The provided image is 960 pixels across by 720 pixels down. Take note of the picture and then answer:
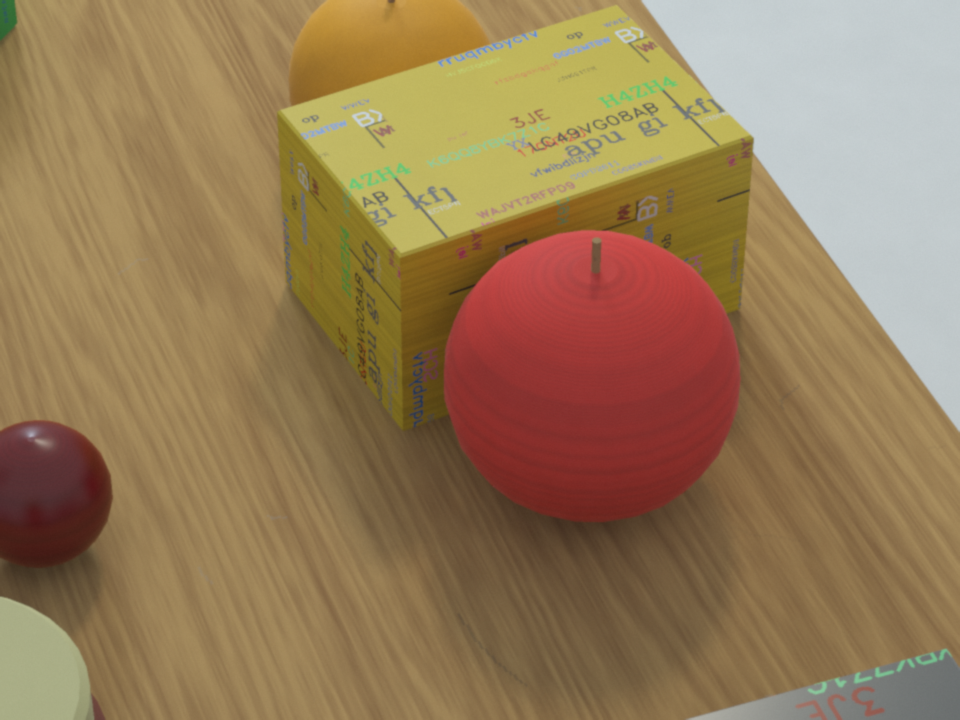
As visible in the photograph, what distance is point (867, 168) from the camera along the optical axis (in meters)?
2.275

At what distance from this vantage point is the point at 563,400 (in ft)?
2.517

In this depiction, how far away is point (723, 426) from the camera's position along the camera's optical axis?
0.791 metres

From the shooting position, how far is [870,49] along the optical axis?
7.860 ft

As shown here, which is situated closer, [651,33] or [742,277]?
[742,277]

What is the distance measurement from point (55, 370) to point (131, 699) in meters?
0.134

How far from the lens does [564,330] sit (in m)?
0.770

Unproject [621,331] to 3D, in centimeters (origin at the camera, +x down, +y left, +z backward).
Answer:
(-0.7, -3.7, -76.9)

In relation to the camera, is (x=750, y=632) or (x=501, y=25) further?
(x=501, y=25)

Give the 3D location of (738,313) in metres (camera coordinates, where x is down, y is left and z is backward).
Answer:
(-0.014, -0.078, -0.885)

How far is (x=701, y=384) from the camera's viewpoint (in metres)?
0.777

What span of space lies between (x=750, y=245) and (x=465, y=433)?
0.157 metres

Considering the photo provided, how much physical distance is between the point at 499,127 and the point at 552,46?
4.4 centimetres

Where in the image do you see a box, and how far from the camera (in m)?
[498,185], 0.825 m

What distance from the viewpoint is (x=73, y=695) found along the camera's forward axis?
62.0 cm

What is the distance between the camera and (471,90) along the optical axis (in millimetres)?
859

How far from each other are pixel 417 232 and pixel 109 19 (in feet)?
0.773

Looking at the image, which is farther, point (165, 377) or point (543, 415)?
point (165, 377)
